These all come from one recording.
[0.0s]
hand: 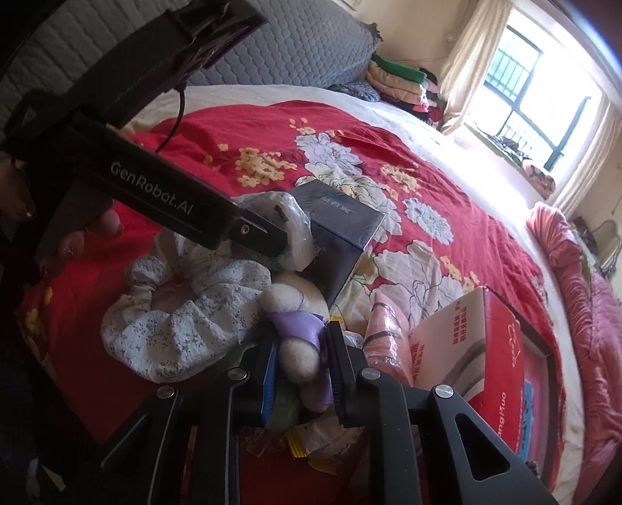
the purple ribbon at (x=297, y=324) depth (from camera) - 0.111 m.
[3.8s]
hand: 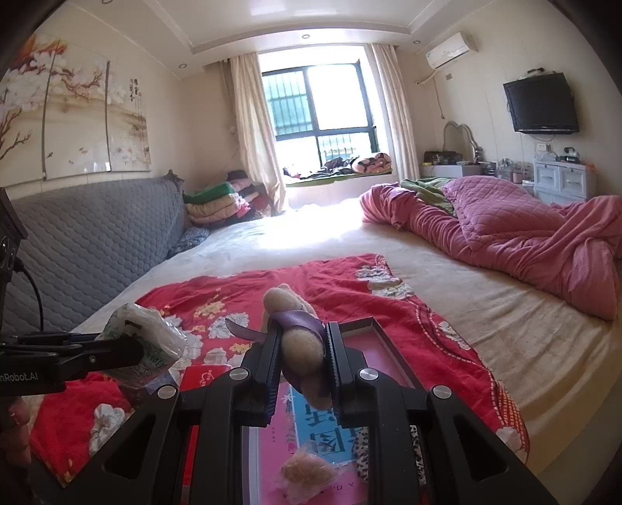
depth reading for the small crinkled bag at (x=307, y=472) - 0.167 m.
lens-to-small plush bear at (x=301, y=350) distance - 0.096 m.
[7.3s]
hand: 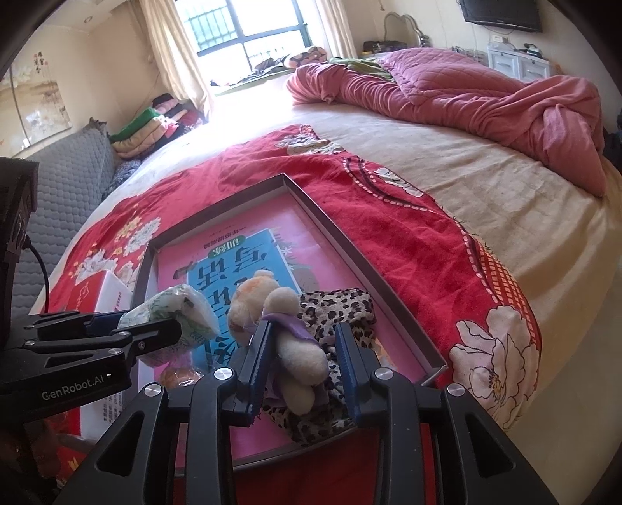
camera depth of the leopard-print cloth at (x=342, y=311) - 0.151 m.
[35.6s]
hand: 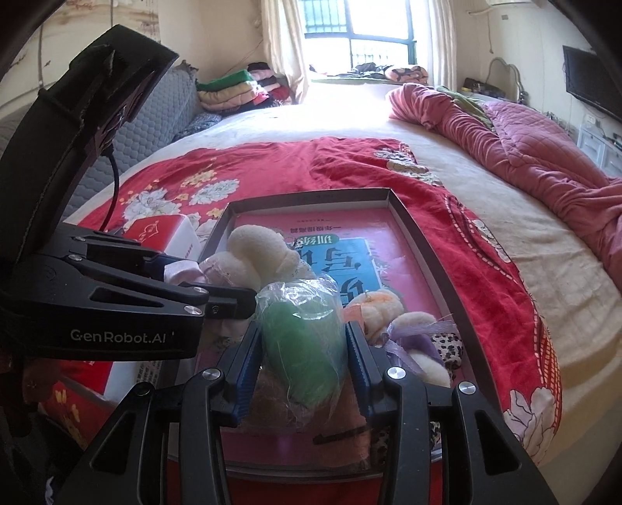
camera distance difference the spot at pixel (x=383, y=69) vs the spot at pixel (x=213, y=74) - 0.290 m.
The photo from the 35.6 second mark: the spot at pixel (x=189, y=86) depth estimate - 1.260 m.
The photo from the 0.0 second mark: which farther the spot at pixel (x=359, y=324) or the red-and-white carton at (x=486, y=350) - The spot at pixel (x=359, y=324).
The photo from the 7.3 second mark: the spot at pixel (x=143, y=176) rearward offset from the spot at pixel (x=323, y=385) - 0.764 m.
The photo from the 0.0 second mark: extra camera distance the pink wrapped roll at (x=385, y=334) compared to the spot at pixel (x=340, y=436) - 0.030 m.
